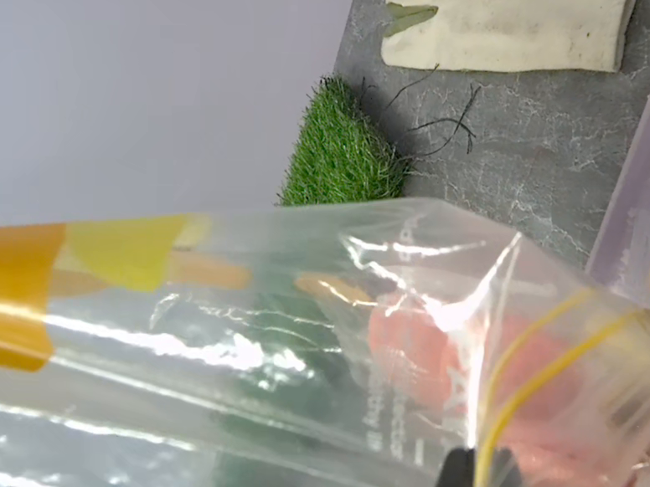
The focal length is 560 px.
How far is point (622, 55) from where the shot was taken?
0.753 ft

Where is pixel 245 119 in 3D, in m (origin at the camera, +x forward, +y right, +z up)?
(0.639, -0.080, 0.128)

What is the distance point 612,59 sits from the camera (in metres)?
0.227

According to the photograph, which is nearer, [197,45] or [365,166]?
[365,166]

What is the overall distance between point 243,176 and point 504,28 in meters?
0.413

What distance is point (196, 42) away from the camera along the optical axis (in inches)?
23.45

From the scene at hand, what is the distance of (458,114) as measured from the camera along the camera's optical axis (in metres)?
0.353

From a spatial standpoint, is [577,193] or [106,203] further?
[106,203]

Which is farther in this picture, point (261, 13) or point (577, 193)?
point (261, 13)

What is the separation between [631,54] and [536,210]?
0.287 ft

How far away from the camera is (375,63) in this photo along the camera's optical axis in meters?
0.486

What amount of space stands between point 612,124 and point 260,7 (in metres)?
0.444

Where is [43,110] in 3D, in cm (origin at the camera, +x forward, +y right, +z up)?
(59.5, -25.0, 12.0)

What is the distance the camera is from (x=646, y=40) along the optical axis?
0.715ft

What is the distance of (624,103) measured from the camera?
22.7cm

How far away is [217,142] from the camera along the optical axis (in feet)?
2.111

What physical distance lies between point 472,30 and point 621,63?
4.73 inches

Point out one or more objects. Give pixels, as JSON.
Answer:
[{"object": "bag", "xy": [185, 365]}]
